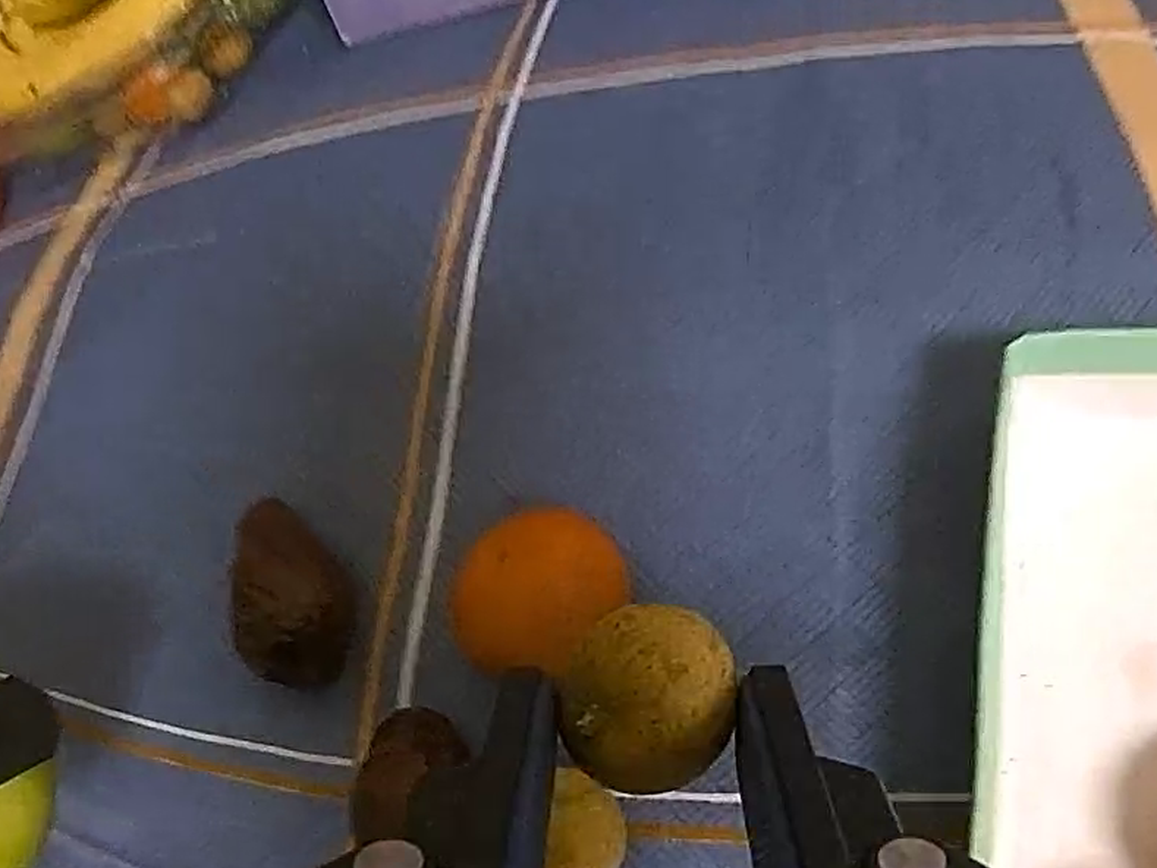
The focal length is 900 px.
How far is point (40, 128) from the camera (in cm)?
36.8
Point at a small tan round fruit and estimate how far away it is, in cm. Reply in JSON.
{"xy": [585, 848], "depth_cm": 16.6}
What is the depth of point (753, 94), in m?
0.266
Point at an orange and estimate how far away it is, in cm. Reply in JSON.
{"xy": [546, 576], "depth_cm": 18.1}
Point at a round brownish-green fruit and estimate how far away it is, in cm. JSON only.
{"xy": [651, 675], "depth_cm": 11.6}
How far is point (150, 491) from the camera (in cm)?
26.2
